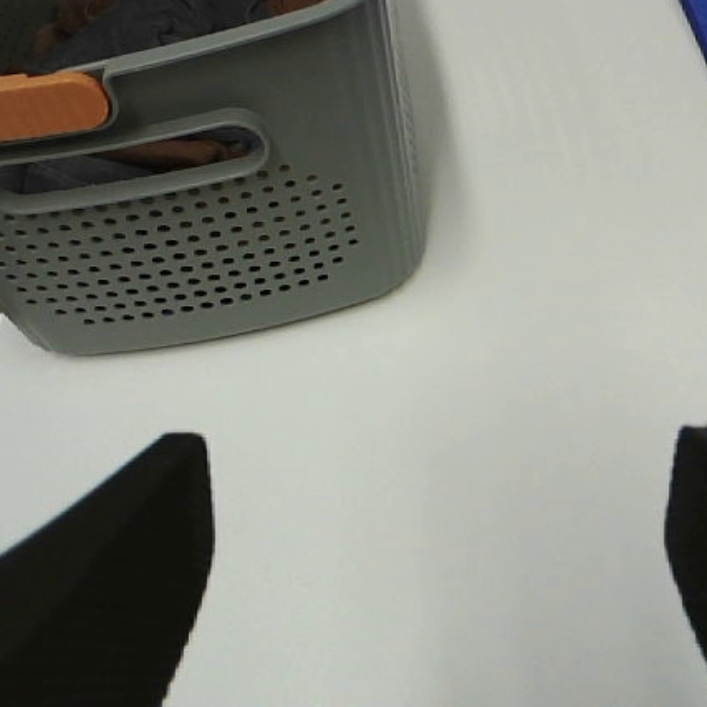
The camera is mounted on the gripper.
What two moves in the plane normal to the approach direction would put the TCP in line with the orange handle at (0, 108)?
6.3 inches to the left; 0.8 inches up
